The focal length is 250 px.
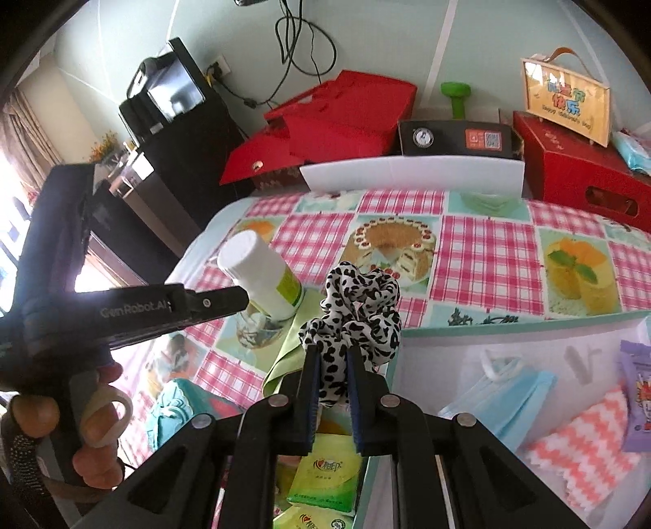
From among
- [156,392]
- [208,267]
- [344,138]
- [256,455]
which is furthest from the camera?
[208,267]

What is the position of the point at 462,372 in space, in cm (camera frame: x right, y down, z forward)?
(10.9, 7.1, 17.7)

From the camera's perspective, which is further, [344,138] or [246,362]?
[344,138]

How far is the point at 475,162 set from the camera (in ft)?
0.950

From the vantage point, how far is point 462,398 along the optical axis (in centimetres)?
14.3

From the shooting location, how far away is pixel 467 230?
257mm

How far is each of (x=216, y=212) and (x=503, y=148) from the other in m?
0.724

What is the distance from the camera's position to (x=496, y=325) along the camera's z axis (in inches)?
6.36

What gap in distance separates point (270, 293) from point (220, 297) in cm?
9.6

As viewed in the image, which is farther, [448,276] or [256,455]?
[448,276]

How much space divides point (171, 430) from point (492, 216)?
0.399 metres

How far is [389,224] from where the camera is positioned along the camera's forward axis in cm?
30.8

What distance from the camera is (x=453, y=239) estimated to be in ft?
0.855

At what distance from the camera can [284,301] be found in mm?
262

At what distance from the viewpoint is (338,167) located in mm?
414

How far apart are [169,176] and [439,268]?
2.239 ft

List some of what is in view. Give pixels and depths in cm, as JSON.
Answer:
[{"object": "spotted scrunchie", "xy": [354, 313], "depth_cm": 14.5}]

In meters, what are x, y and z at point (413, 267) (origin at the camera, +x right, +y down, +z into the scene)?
(0.091, -0.021, 0.260)
